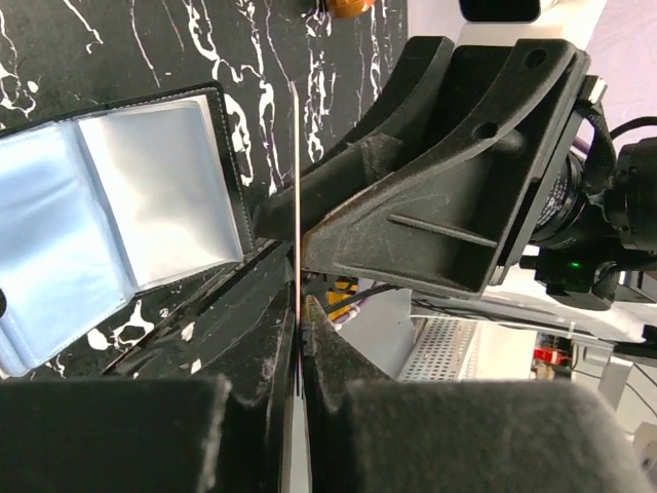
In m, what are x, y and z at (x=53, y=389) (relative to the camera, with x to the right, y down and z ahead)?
(-0.021, 0.011, 0.032)

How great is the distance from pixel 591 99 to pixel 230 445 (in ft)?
0.611

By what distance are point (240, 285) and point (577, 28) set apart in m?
0.260

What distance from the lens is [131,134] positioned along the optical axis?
0.208 meters

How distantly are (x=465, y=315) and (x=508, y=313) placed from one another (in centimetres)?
9.5

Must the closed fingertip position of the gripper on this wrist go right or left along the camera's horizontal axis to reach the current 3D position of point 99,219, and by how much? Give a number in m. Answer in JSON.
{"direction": "left", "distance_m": 0.101}

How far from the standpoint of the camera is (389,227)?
0.159 meters

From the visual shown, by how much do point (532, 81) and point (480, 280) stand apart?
0.075 m

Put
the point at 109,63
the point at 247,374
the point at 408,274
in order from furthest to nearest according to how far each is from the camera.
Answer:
the point at 109,63 > the point at 408,274 > the point at 247,374

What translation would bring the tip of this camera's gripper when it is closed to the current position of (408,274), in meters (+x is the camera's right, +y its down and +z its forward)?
(0.041, -0.008, 0.023)

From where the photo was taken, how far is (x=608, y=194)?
221mm

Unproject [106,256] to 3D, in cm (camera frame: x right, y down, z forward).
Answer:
(-11.1, 0.5, 21.5)

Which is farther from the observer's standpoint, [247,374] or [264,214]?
[264,214]

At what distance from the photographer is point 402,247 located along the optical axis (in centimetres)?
16.6

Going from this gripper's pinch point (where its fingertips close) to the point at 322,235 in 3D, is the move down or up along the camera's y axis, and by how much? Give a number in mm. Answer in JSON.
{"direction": "up", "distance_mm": 23}

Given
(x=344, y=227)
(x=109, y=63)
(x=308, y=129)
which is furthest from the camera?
(x=308, y=129)

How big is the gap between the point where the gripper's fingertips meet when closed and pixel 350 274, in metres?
0.022

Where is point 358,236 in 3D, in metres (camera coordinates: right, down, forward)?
(0.010, -0.003, 0.153)

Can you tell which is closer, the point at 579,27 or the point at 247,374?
the point at 247,374

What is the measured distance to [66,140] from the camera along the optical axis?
0.191 metres

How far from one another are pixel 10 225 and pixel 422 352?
0.736m

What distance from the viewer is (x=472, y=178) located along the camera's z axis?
172mm

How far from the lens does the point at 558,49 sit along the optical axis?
16.0 centimetres

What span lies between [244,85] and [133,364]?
19.9 centimetres

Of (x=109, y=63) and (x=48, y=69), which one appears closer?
(x=48, y=69)

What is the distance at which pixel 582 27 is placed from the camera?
7.47 inches

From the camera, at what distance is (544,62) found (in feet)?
0.530
